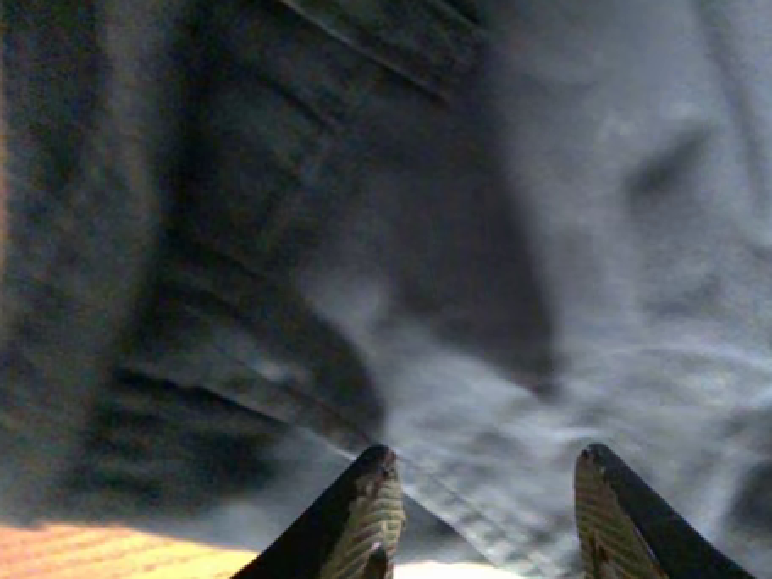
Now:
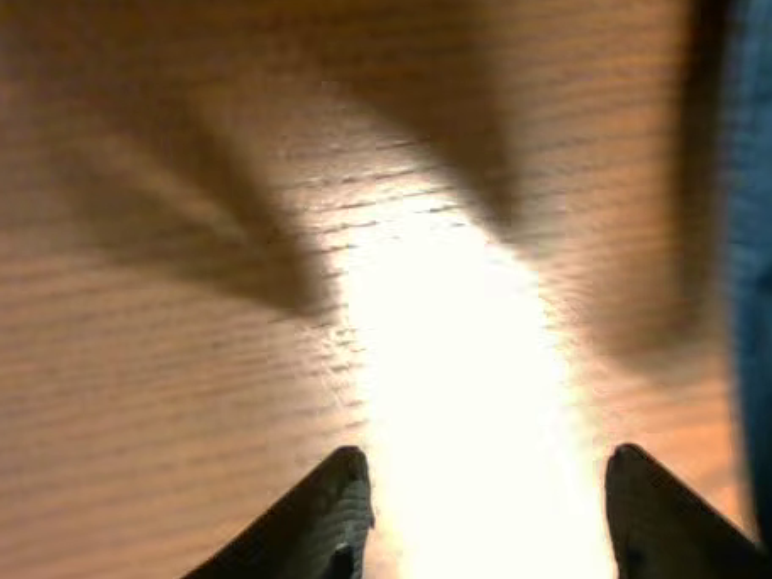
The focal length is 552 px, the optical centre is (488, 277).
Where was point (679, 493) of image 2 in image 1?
on the gripper
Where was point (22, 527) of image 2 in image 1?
out of view
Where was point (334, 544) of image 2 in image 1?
on the gripper
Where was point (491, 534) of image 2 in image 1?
out of view
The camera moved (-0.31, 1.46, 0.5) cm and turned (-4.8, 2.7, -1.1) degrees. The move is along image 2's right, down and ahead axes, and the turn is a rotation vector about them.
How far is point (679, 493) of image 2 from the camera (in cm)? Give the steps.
Match in image 1: it moves with the camera, so can't triangulate
Depth ≈ 7.2 cm
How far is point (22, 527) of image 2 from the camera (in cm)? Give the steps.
Match in image 1: out of view, so can't triangulate
Depth ≈ 11.6 cm
